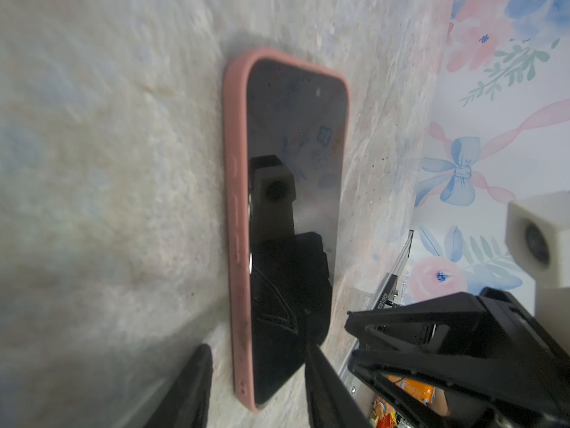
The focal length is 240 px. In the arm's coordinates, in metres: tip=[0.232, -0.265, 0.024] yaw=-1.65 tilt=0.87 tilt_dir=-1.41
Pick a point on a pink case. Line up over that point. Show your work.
Pink case: pixel (236, 222)
Going straight down, the gripper lands at: (234, 342)
Error right in the picture ≈ 0.002 m
Error up in the picture ≈ 0.049 m
Picture right, in the arm's axes = (cos(yaw), sin(yaw)) = (cos(-1.65), sin(-1.65)) = (-0.079, -0.997)
Picture up, in the arm's axes = (-sin(yaw), cos(yaw)) = (0.997, -0.079)
Move = error right × picture right + error up × picture up = 0.002 × (-0.079, -0.997) + 0.049 × (0.997, -0.079) = (0.049, -0.006) m
New position = tip + move = (0.232, -0.265) + (0.049, -0.006) = (0.281, -0.271) m
Distance to move = √(0.049² + (-0.006)²) = 0.049 m
Lined up before the move (within 0.02 m)? 0.049 ≥ 0.02, so no
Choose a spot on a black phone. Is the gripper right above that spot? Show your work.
Black phone: pixel (291, 111)
Going straight down, the gripper lands at: (234, 342)
Error right in the picture ≈ 0.027 m
Error up in the picture ≈ 0.087 m
Picture right, in the arm's axes = (cos(yaw), sin(yaw)) = (cos(-1.65), sin(-1.65)) = (-0.079, -0.997)
Picture up, in the arm's axes = (-sin(yaw), cos(yaw)) = (0.997, -0.079)
Move = error right × picture right + error up × picture up = 0.027 × (-0.079, -0.997) + 0.087 × (0.997, -0.079) = (0.085, -0.034) m
New position = tip + move = (0.232, -0.265) + (0.085, -0.034) = (0.317, -0.299) m
Distance to move = √(0.085² + (-0.034)²) = 0.092 m
Lined up (within 0.02 m)? 0.092 ≥ 0.02, so no
